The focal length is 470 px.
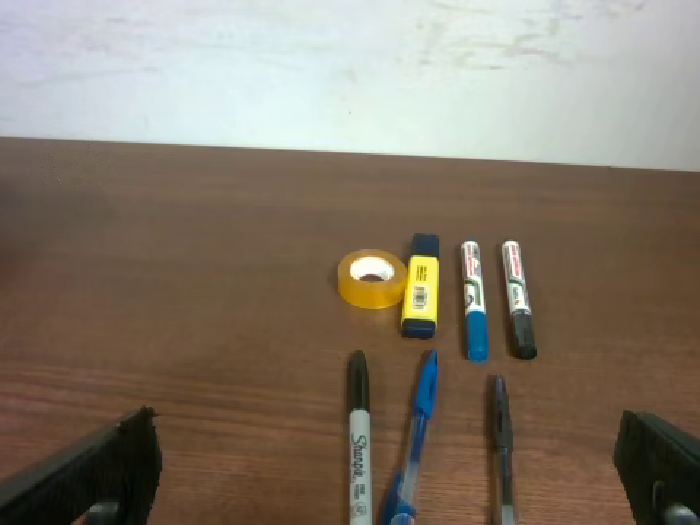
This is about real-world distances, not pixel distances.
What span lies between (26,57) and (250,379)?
1.812ft

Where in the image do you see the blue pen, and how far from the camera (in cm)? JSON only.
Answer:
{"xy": [414, 429], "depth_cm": 27.3}

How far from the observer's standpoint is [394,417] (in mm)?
289

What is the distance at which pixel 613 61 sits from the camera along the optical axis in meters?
0.516

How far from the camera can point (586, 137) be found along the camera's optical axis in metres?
0.570

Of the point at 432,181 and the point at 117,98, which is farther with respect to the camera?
the point at 117,98

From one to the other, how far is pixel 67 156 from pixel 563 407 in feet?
2.065

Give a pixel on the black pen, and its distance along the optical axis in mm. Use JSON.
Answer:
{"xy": [356, 439], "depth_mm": 266}

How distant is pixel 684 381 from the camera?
0.989ft

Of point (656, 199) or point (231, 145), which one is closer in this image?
point (656, 199)

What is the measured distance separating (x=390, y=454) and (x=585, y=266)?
261 mm

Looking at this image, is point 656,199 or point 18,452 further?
point 656,199

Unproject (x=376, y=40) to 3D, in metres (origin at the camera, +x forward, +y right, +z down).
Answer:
(0.540, 0.032, -0.255)

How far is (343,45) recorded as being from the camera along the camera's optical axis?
549 mm

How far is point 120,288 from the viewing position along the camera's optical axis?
0.402 meters

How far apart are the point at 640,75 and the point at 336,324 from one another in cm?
46.7

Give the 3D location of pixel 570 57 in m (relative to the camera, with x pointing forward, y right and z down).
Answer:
(0.521, 0.254, -0.236)

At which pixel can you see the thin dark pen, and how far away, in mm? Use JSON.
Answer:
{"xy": [499, 439], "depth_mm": 266}

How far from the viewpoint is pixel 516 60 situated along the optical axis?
20.87 inches

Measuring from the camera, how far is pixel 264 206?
50.9 centimetres
